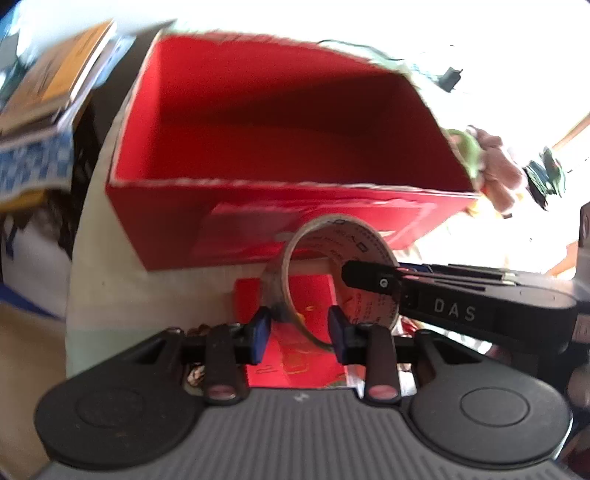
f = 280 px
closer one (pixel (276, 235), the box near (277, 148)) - Pixel (276, 235).
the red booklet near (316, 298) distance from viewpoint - 22cm.
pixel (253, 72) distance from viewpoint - 26cm.
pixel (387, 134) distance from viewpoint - 33cm.
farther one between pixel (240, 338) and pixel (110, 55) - Pixel (110, 55).
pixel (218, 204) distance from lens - 15cm.
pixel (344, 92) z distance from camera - 31cm.
